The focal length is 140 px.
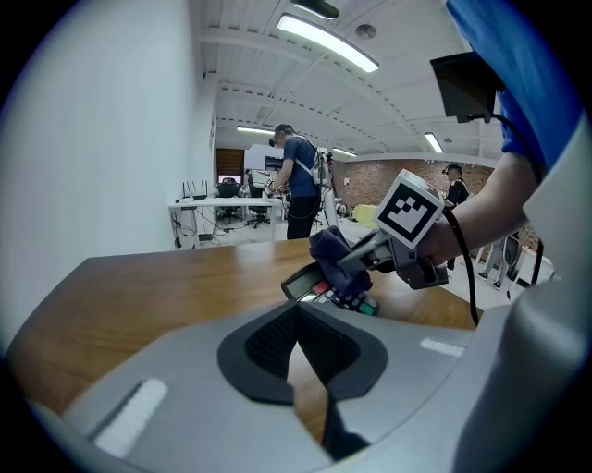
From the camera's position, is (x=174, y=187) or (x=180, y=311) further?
(x=174, y=187)

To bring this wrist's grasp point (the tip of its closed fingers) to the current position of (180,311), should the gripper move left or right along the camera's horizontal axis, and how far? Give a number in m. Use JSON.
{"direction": "left", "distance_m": 0.184}

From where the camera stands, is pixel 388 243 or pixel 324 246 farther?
pixel 324 246

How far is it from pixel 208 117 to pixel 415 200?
7.704 feet

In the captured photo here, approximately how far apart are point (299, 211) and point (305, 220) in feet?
0.299

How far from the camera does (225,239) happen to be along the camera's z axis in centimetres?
193.2

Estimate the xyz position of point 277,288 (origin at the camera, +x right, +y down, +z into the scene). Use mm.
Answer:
(-34, 104, 257)

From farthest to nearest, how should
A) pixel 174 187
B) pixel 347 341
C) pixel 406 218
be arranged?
1. pixel 174 187
2. pixel 406 218
3. pixel 347 341

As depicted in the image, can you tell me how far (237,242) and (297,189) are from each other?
1.285 meters

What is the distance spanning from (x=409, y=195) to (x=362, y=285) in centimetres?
16.4

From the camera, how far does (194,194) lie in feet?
3.949

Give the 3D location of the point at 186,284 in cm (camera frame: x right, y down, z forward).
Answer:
(-21.1, 9.5, 22.2)

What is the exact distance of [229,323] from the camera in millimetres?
69

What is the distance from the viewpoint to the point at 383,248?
0.176 meters

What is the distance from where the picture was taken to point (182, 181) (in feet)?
3.797

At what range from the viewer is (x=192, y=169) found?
147.3 cm

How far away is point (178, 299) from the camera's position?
0.595 feet

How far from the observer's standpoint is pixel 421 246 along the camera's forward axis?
138mm

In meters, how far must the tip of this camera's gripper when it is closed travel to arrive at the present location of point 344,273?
0.145

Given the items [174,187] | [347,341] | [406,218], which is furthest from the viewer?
[174,187]

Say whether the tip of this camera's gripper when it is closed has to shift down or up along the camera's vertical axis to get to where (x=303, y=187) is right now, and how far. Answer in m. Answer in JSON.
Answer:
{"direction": "up", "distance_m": 0.415}

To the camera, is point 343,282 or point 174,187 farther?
point 174,187

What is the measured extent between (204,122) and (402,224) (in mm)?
2319

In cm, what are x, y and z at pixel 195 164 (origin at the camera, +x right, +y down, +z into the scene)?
(-130.3, -91.8, 148.1)

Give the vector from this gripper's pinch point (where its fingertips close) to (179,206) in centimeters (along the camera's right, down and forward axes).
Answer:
(-94.3, -28.5, 81.9)

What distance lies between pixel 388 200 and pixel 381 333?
0.141 meters

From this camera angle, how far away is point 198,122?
50.76 inches
